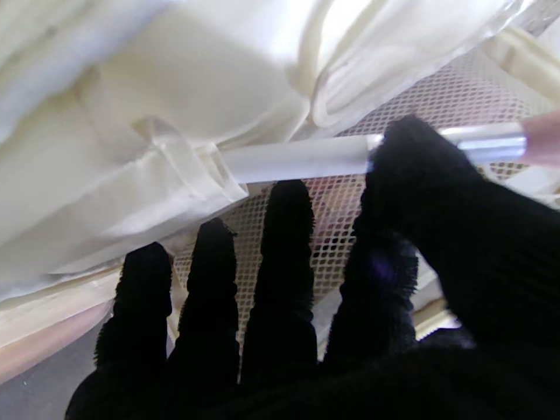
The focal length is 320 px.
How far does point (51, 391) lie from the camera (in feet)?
1.08

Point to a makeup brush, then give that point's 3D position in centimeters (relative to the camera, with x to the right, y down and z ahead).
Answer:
[322, 157], at (1.4, -1.7, 10.7)

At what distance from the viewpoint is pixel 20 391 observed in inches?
12.23

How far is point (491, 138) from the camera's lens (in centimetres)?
10.6

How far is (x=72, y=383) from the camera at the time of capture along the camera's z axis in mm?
351

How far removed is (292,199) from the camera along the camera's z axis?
0.400 ft

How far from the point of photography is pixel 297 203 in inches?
4.80

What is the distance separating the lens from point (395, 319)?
3.95 inches

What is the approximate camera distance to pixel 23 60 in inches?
1.93
